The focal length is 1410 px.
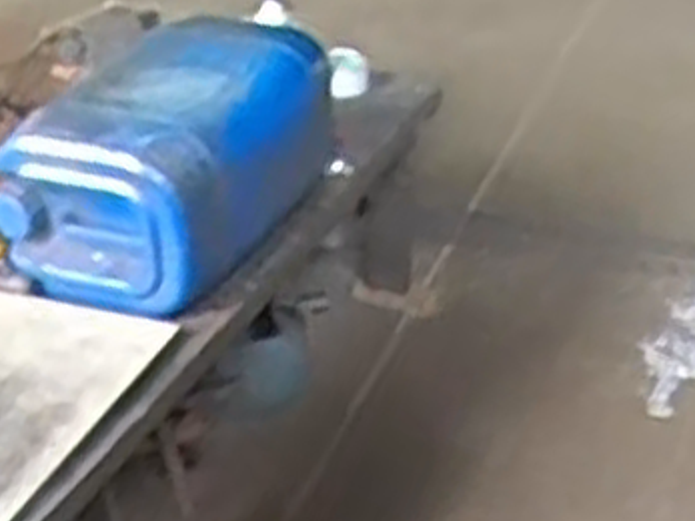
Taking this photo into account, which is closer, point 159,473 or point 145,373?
point 145,373

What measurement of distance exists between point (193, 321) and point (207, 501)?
0.48m

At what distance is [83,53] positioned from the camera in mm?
2431

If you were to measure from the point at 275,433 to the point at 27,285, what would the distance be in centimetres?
57.2

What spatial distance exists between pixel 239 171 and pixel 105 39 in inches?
29.53

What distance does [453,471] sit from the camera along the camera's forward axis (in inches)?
89.91

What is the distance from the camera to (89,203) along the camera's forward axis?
5.612 ft

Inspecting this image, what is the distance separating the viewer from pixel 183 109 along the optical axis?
5.682ft

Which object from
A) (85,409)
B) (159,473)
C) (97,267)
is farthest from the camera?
(159,473)

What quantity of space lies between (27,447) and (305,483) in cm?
76.6

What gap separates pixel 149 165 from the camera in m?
1.63

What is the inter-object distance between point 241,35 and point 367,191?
65.8 centimetres

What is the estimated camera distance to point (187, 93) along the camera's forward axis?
177.2 cm

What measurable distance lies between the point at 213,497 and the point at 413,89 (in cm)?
76.9

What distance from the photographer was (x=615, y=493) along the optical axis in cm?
218.0

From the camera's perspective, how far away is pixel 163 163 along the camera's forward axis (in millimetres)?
1642

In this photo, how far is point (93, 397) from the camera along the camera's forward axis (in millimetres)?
1568

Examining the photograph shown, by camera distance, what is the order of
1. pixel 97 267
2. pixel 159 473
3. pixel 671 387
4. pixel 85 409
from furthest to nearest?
pixel 671 387
pixel 159 473
pixel 97 267
pixel 85 409

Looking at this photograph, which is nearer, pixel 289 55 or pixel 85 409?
pixel 85 409

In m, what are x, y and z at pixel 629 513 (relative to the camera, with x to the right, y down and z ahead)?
(0.426, 0.384, 2.157)

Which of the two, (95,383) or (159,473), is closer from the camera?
(95,383)

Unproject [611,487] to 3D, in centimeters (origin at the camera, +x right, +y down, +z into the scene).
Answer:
(40.5, 34.9, 218.7)

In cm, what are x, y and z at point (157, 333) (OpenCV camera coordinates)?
(-22.8, 8.7, 167.3)
